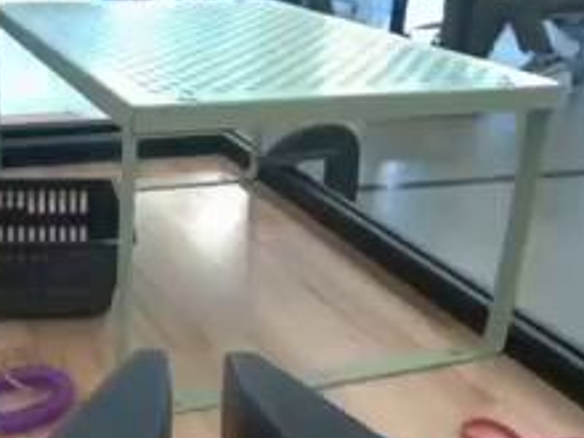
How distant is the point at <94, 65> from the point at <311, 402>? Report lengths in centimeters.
36.0 centimeters
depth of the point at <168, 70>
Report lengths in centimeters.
43.1 centimeters
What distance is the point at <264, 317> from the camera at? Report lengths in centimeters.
52.0 centimeters
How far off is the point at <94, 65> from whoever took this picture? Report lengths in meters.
0.422 meters
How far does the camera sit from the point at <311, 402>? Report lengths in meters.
0.090 meters
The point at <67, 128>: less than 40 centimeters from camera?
No
